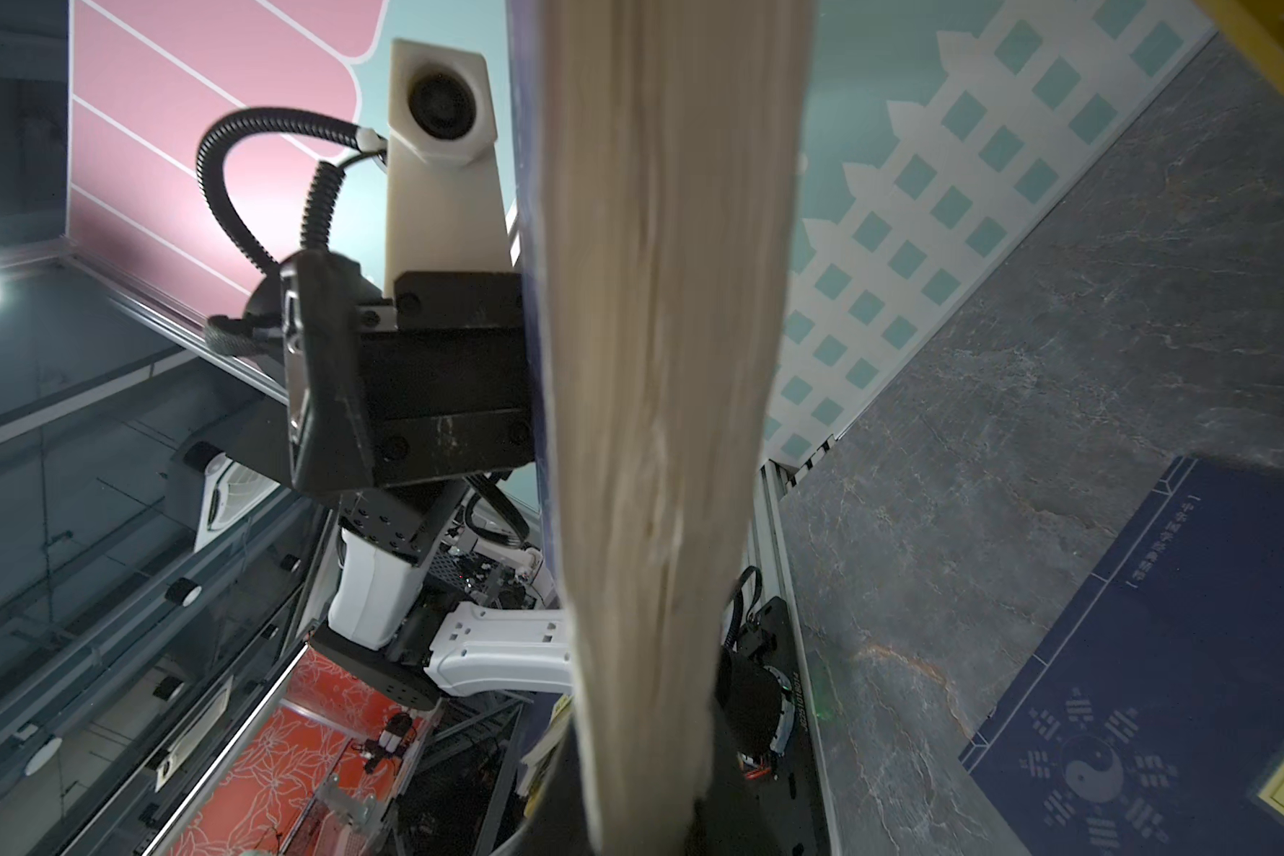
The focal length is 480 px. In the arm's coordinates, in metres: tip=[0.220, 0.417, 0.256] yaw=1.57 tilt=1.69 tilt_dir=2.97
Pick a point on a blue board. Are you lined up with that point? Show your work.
Blue board: at (1134, 737)
Spot straight below the gripper: below the picture
Error right in the picture ≈ 0.029 m
Error up in the picture ≈ 0.085 m
Picture right, in the arm's axes = (cos(yaw), sin(yaw)) = (cos(1.57), sin(1.57)) = (0.001, 1.000)
Picture up, in the arm's axes = (-sin(yaw), cos(yaw)) = (-1.000, 0.001)
Move = error right × picture right + error up × picture up = 0.029 × (0.001, 1.000) + 0.085 × (-1.000, 0.001) = (-0.085, 0.029) m
Target = tip + move = (0.220, 0.417) + (-0.085, 0.029) = (0.135, 0.446) m
Length of the move = √((-0.085)² + 0.029²) = 0.090 m
Lined up (within 0.02 m)? 0.090 ≥ 0.02, so no
